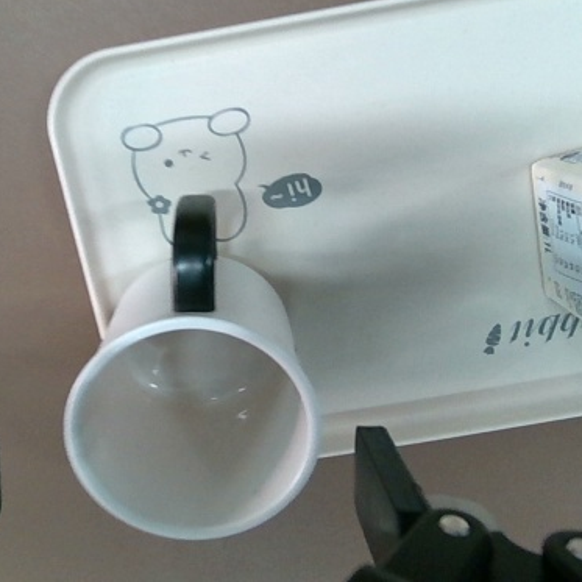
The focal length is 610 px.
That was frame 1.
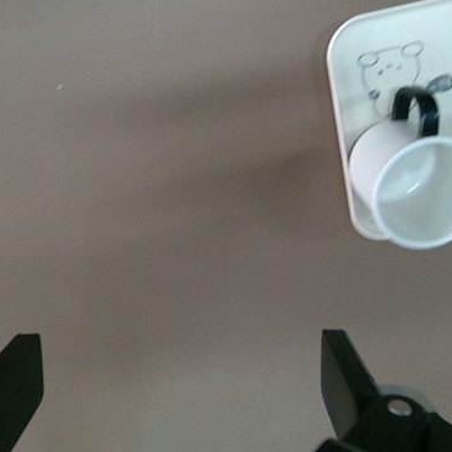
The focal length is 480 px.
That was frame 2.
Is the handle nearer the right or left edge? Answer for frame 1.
Left.
